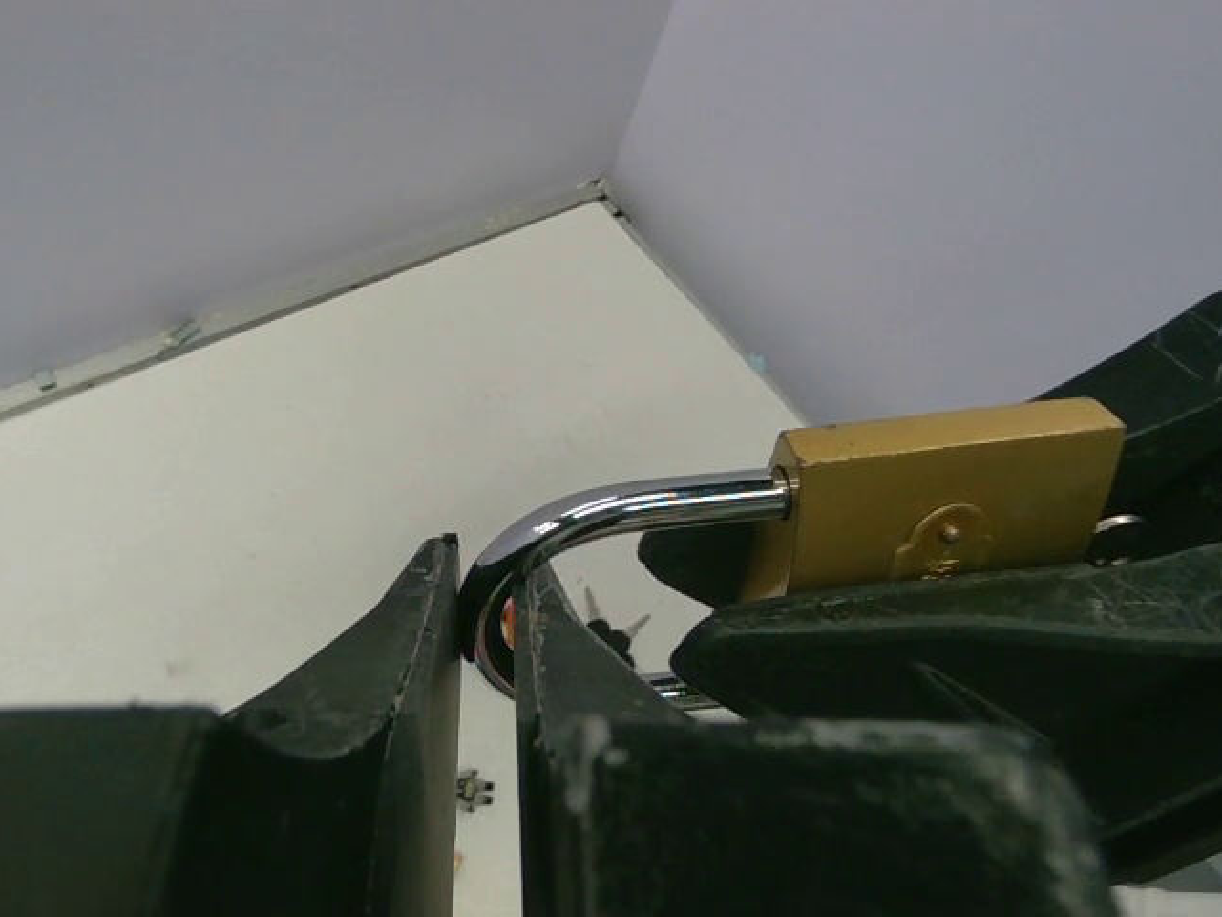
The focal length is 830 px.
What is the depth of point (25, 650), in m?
0.589
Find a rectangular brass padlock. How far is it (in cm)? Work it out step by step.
Location: (932, 495)
Endpoints: (791, 512), (1114, 475)
Span in pixels = sqrt((1114 - 791)^2 + (512 - 475)^2) = 325 px
Actual span: about 5.2 cm
Depth = focal length * actual span / span in pixels = 830 * 5.2 / 325 = 13.3 cm
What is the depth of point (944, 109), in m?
0.659
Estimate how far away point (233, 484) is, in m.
0.687
